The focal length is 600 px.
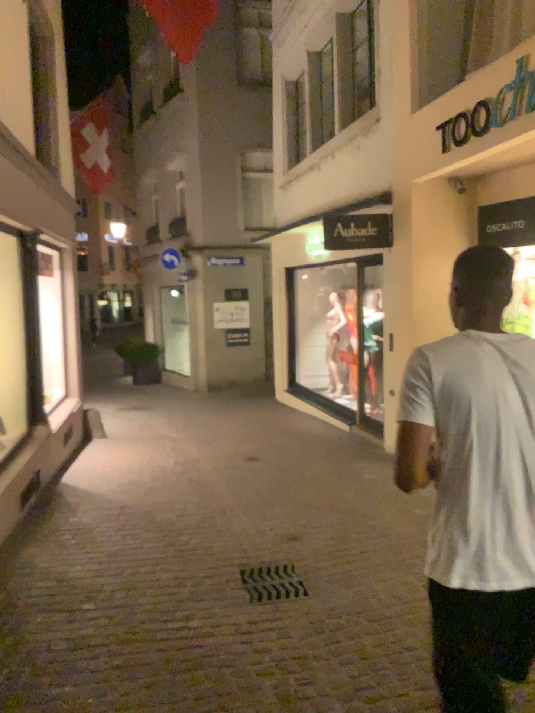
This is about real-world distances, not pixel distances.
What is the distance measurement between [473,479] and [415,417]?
0.68 ft

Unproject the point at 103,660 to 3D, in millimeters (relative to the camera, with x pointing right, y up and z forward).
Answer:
(-760, -1450, 2793)

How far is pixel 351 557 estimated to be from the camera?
12.9ft

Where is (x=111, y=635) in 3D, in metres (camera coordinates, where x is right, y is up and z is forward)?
(-0.78, -1.44, 3.01)

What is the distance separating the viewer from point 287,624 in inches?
123

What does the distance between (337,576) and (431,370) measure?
250 centimetres

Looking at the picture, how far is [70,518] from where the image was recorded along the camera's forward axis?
4723mm

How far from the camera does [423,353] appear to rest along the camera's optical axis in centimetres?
156

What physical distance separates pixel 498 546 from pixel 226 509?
3.60 meters

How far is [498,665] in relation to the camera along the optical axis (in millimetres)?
1730

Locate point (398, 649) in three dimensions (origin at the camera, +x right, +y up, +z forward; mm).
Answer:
(624, -1420, 2836)

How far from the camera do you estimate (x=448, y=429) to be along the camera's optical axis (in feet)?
4.99

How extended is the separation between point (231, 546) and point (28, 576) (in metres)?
1.32

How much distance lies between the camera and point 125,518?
4723mm

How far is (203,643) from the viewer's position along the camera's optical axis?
2.93 meters

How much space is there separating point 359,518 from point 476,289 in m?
3.34

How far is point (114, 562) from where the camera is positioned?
12.8 feet
